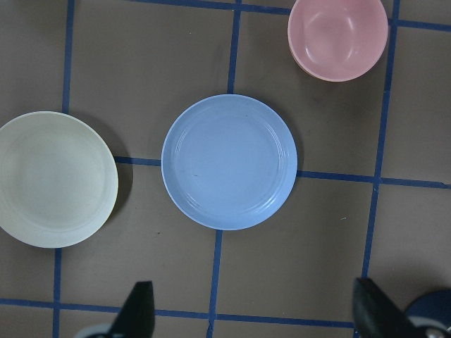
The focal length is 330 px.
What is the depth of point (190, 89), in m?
0.497
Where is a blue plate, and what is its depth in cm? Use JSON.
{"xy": [230, 160], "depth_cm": 50.3}
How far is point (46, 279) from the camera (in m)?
0.517
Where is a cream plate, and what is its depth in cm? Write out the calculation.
Location: (53, 179)
Endpoints: (59, 113), (59, 248)
Span in the image = 248 − 113 = 135 px
Real span ≈ 20.1 cm
Distance = focal length × real span ÷ span in the image = 330 × 20.1 ÷ 135 = 49.1 cm
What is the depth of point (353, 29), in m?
0.478
